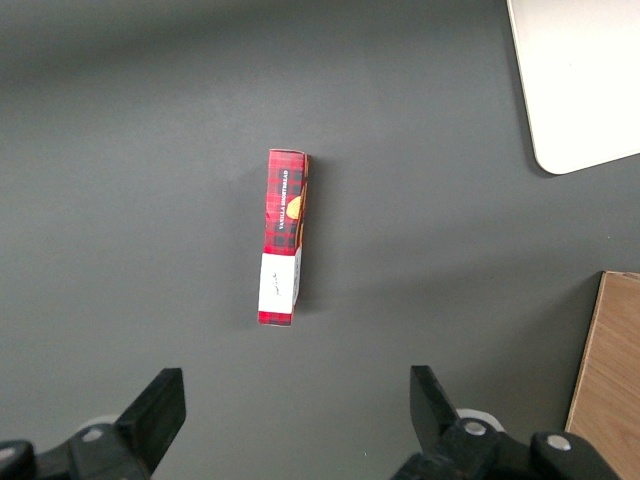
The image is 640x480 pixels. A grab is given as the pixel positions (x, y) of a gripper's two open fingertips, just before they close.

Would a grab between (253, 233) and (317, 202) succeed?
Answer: Yes

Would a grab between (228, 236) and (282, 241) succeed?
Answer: No

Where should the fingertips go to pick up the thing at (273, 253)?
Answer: [[260, 234], [307, 239]]

